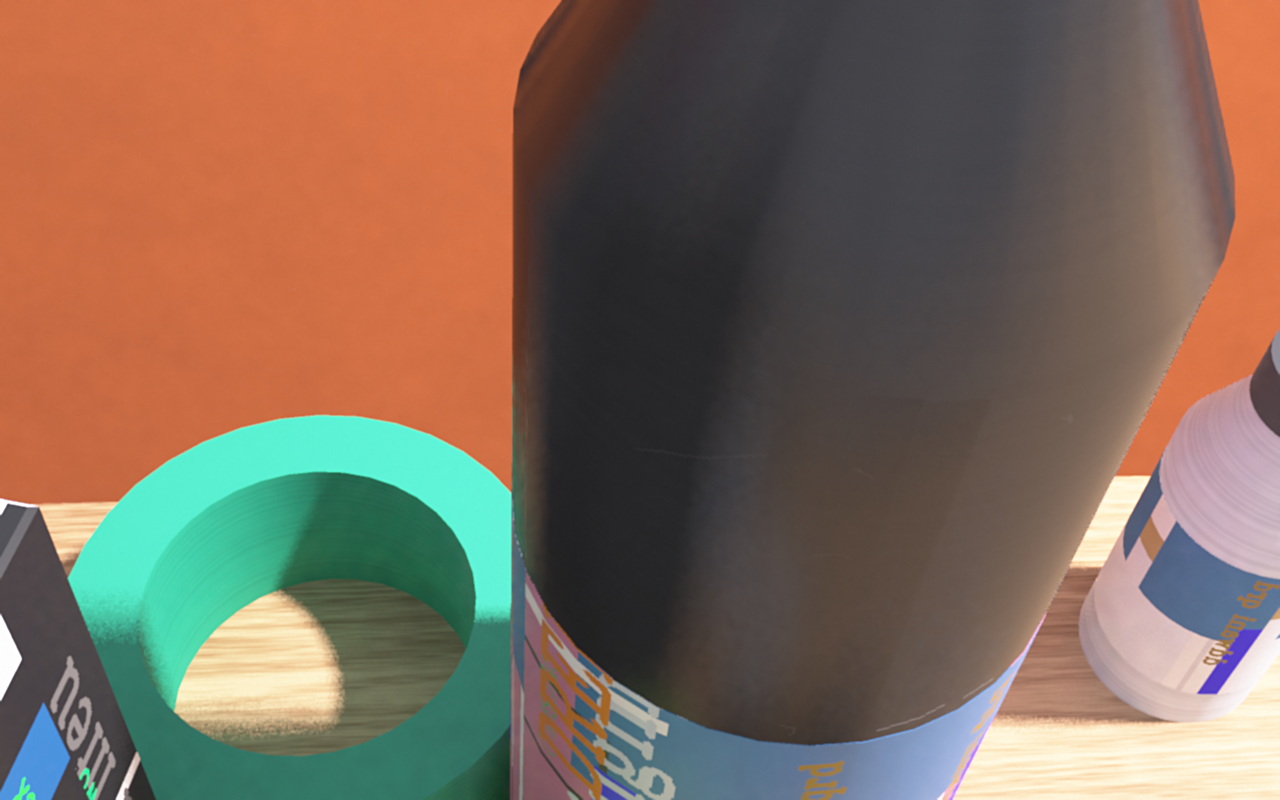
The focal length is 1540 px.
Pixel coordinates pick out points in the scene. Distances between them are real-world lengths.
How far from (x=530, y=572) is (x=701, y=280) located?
85mm

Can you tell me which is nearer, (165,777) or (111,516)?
(165,777)

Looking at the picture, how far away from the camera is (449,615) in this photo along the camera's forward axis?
1.323 feet

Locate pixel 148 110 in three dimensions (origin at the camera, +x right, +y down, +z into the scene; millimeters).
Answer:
(-215, -127, 676)

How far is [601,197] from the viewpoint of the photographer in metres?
0.167

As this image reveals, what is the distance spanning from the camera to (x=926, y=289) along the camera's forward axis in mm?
156

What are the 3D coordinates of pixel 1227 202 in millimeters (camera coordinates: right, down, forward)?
(68, -23, 178)

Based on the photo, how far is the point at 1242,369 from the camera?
0.879 m

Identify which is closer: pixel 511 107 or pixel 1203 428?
pixel 1203 428

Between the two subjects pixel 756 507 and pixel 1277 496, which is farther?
pixel 1277 496

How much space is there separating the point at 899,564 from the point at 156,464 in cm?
74.6

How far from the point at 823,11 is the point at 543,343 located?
0.196ft

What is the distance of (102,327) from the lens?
2.554ft

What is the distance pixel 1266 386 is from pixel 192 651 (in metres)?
0.265

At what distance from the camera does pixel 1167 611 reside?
37.5 cm

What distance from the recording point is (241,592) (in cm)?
40.1

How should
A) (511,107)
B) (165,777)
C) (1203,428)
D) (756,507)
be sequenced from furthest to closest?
(511,107), (1203,428), (165,777), (756,507)

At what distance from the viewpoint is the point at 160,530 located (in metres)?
0.363

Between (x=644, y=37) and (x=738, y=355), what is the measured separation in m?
0.035

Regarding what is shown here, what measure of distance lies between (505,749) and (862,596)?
17.2 centimetres

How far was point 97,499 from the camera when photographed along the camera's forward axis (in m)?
0.887

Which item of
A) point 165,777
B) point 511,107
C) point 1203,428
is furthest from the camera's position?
point 511,107

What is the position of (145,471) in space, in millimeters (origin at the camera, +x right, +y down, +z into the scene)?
(-279, 40, 871)
